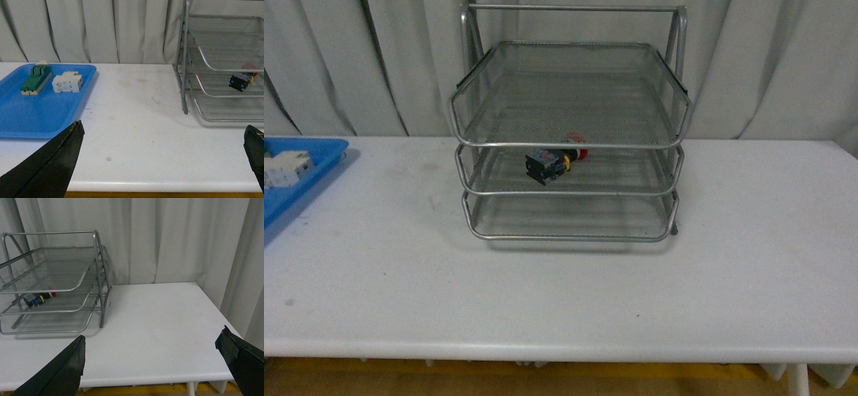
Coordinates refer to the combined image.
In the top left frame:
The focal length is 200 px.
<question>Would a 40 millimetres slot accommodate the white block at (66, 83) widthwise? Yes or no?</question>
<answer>No</answer>
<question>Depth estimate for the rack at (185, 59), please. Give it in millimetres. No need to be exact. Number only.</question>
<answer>513</answer>
